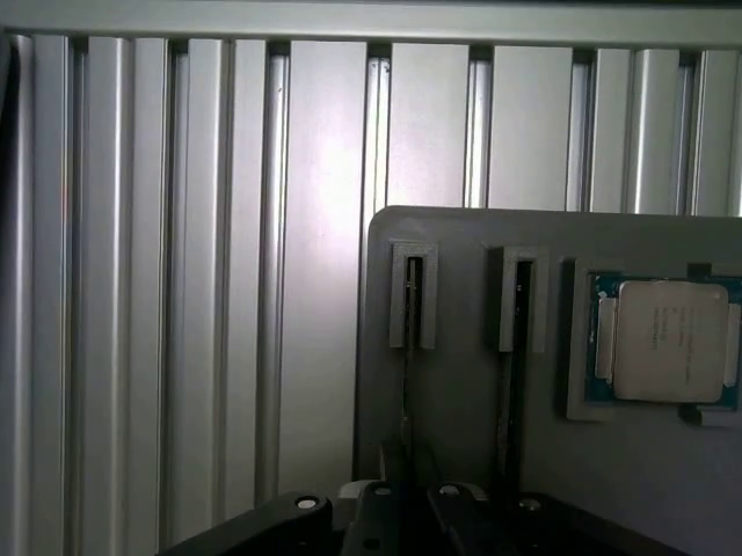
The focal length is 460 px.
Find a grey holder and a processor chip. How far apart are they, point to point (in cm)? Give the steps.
Grey holder: pixel (465, 440), depth ≈ 17.0 cm
Processor chip: pixel (666, 342), depth ≈ 15.5 cm
Difference in the image plane ≈ 7.7 cm
Depth difference = 17.0 − 15.5 = 1.5 cm
Distance = √(difference in the image plane² + depth difference²) = √(7.7² + 1.5²) = 7.8 cm
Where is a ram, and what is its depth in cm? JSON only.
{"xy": [406, 382], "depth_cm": 16.8}
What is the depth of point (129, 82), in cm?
17.3
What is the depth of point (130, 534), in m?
0.17
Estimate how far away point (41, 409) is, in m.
0.17
